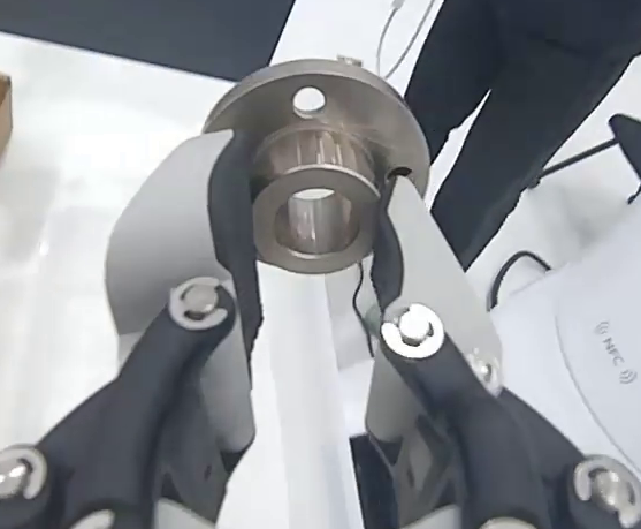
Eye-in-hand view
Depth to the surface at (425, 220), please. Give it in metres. 0.115 metres
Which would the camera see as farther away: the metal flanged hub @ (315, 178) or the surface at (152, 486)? the metal flanged hub @ (315, 178)
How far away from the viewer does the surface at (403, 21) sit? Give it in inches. 102.5 inches
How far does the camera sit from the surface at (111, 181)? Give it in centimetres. 51.9 centimetres
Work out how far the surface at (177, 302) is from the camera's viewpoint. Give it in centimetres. 8.7 centimetres
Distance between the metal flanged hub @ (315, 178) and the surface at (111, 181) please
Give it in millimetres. 447 millimetres
